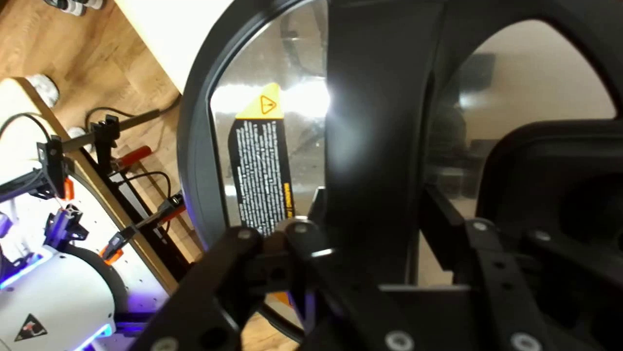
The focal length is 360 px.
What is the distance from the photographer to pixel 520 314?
0.077 meters

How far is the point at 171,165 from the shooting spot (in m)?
1.562

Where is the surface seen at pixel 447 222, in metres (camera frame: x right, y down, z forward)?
(0.051, 0.017, 0.137)

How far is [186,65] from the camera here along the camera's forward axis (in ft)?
1.580

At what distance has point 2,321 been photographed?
0.479 meters

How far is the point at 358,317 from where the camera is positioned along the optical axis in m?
0.077

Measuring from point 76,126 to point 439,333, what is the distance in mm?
1915

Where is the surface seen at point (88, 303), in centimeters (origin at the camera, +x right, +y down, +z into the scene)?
(-35.4, 19.9, 56.1)

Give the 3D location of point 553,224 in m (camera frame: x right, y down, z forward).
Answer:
(0.101, 0.020, 0.150)

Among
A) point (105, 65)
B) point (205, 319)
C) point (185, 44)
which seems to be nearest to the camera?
point (205, 319)

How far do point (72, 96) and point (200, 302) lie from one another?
1840 millimetres

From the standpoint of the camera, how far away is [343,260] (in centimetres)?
10.0

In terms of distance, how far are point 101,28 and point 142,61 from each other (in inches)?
8.22

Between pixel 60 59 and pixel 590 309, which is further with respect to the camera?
pixel 60 59

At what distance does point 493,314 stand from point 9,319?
62.9 centimetres

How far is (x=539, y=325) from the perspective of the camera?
2.89 inches

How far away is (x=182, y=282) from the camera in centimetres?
9.7

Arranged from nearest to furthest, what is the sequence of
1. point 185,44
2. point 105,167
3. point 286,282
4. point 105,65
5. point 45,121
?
point 286,282 < point 185,44 < point 45,121 < point 105,167 < point 105,65

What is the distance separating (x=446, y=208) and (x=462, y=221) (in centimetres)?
1.1

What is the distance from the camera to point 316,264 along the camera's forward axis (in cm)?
10.2

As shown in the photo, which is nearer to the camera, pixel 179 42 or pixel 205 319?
pixel 205 319

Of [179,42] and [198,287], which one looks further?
[179,42]

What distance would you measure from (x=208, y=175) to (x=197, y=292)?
0.392 feet
